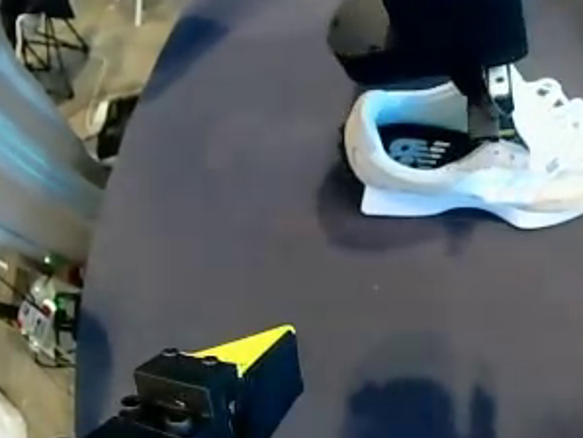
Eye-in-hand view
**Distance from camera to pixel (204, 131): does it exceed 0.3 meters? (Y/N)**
Y.

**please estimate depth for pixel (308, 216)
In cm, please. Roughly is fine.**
42 centimeters.

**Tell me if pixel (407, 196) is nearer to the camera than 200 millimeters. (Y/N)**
N.

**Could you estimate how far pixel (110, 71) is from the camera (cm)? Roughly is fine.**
181 centimeters.

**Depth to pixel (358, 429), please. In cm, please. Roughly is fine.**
34 centimeters.

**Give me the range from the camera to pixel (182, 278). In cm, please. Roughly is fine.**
44 centimeters.

